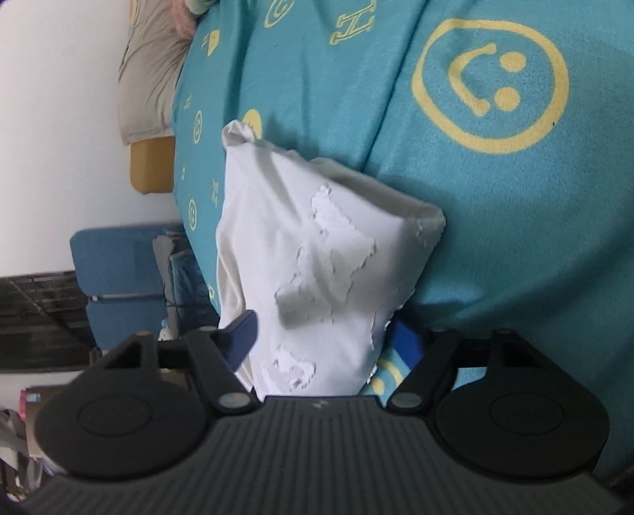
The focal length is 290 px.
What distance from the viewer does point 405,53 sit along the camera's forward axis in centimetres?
13.9

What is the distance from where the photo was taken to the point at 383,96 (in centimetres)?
14.8

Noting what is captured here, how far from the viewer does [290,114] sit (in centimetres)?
23.5

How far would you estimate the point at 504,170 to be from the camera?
0.332ft

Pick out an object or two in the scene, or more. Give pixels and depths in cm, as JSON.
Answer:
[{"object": "garment", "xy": [300, 237], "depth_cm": 13.6}]

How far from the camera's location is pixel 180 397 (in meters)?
0.052

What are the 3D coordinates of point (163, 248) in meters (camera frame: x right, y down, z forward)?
(-0.654, 0.018, 1.090)

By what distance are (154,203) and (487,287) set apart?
138.0 centimetres

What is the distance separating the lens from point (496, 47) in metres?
0.092

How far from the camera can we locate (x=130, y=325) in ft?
4.323

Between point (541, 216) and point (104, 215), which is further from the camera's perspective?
point (104, 215)

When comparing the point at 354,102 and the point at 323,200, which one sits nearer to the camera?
the point at 323,200

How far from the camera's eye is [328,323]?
128mm

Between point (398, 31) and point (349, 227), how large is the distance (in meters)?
0.125

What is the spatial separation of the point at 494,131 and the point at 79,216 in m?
1.485

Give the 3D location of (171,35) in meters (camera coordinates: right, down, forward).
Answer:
(-0.488, -0.680, 0.680)

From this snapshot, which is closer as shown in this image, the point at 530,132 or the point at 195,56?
the point at 530,132

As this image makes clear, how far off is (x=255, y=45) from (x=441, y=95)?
1.070ft
